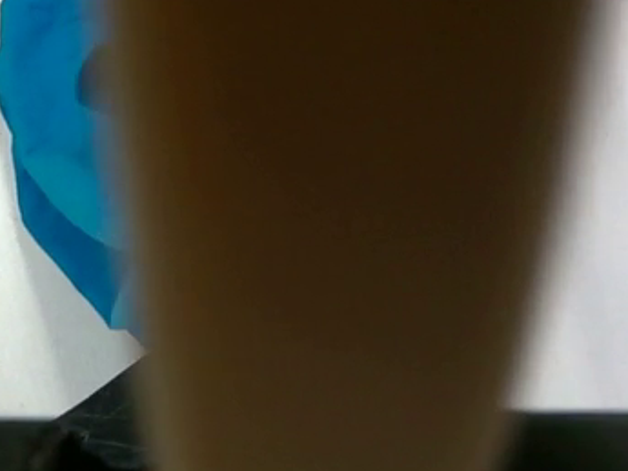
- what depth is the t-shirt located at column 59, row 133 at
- 33.7 cm.
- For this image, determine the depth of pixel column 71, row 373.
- 40.6 cm.
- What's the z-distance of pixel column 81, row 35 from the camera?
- 35.1 cm.
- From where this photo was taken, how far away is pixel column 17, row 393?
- 39.9 cm.
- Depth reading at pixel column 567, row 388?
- 46.7 cm.
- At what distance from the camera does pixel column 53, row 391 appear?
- 40.3 cm.
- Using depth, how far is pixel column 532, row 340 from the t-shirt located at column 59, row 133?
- 31.2 cm.
